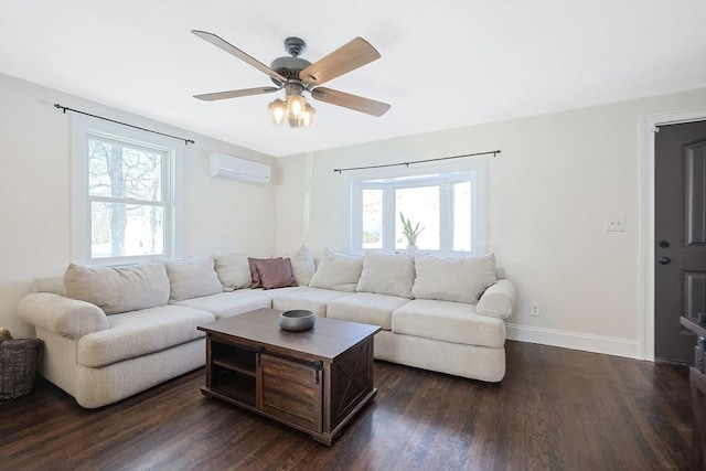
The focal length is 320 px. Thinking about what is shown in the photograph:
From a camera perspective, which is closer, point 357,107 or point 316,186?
point 357,107

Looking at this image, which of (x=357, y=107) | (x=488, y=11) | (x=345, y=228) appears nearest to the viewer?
(x=488, y=11)

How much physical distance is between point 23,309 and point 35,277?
0.33 metres

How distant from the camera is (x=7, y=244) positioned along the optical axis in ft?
7.61

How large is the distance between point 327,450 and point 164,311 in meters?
1.74

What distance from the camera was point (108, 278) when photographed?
2.49 meters

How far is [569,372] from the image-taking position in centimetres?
247

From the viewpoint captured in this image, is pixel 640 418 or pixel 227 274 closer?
pixel 640 418

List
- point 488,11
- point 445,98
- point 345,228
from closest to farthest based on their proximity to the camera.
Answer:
point 488,11 → point 445,98 → point 345,228

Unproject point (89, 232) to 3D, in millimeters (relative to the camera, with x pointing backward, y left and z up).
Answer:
(-2791, 2299, 29)

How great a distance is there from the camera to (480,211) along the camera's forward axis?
3.35m

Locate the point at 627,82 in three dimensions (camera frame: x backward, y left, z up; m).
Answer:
(-2.43, -2.08, 1.16)

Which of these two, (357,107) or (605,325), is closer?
(357,107)

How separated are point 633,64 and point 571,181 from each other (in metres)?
1.03

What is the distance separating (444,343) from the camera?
243 cm

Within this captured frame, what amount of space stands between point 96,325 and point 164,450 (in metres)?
0.96

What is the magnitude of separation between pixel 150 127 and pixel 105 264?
4.53 ft

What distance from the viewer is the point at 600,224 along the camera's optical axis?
2.84 meters

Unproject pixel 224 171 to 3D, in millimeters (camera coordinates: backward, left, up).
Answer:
(-3781, 1521, 757)

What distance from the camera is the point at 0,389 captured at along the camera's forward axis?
6.56 ft

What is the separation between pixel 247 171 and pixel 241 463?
3.30m

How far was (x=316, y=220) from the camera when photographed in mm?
4398

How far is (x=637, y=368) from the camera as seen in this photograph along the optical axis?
2510mm
